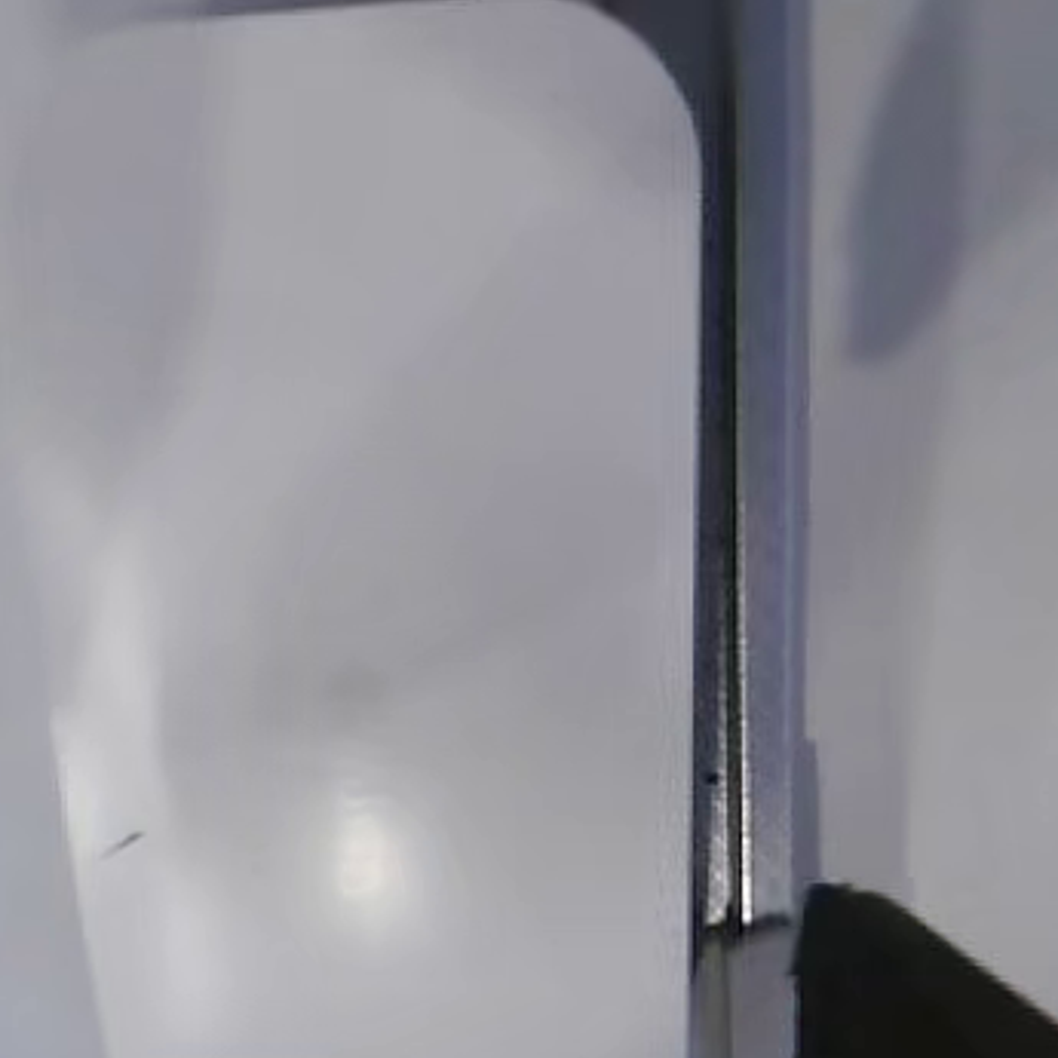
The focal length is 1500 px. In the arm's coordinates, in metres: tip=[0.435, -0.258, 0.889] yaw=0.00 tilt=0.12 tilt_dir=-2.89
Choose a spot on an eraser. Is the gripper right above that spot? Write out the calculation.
Eraser: pixel (366, 611)
Spot straight below the gripper: (380, 832)
Error right in the picture ~ -0.001 m
Error up in the picture ~ 0.023 m
Picture right, in the arm's axes = (cos(yaw), sin(yaw)) = (cos(0.00), sin(0.00)) = (1.000, 0.000)
Picture up, in the arm's axes = (-sin(yaw), cos(yaw)) = (0.000, 1.000)
Move = error right * picture right + error up * picture up = -0.001 * (1.000, 0.000) + 0.023 * (0.000, 1.000) = (-0.001, 0.023) m
Target = tip + move = (0.435, -0.258) + (-0.001, 0.023) = (0.434, -0.235) m
Length of the move = sqrt((-0.001)**2 + 0.023**2) = 0.023 m
Lined up (within 0.02 m)? 0.023 >= 0.02, so no
